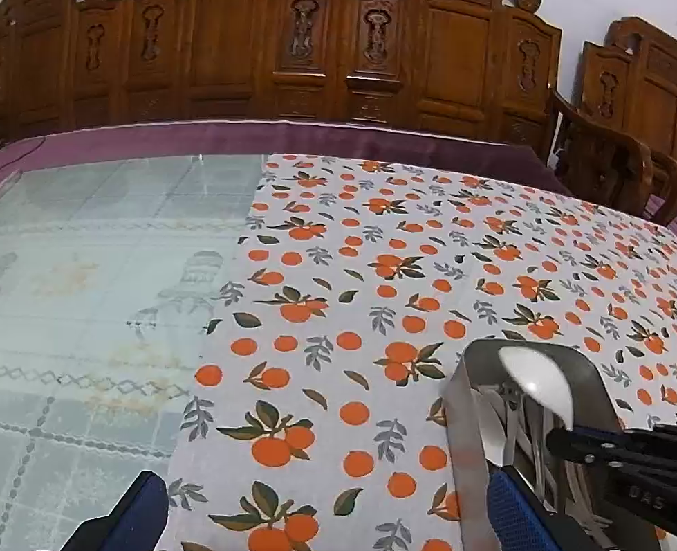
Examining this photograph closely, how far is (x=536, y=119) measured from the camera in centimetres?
122.7

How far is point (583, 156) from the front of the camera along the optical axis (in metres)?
0.996

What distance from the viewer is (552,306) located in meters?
0.434

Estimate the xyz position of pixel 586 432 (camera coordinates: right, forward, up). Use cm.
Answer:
(15.6, 21.9, -9.0)

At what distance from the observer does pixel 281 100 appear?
1227 mm

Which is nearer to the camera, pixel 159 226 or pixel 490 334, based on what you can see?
pixel 490 334

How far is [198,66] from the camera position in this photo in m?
1.181

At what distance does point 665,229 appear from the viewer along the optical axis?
2.365 ft

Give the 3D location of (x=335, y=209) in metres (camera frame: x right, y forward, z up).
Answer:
(-0.004, 0.545, 0.085)

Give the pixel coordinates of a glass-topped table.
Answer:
(52, 300)

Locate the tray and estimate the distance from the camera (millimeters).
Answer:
[463,439], 257 millimeters

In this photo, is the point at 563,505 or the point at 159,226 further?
the point at 159,226

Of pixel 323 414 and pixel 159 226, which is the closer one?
pixel 323 414

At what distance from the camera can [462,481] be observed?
0.247 metres

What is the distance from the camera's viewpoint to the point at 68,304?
376 mm

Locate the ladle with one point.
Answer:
(536, 381)

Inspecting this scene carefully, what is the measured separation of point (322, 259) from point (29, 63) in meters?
1.510

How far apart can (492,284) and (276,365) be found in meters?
0.258

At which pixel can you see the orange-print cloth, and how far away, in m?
(329, 439), 0.280 m

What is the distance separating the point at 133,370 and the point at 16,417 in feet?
0.381

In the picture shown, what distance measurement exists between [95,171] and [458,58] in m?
1.065
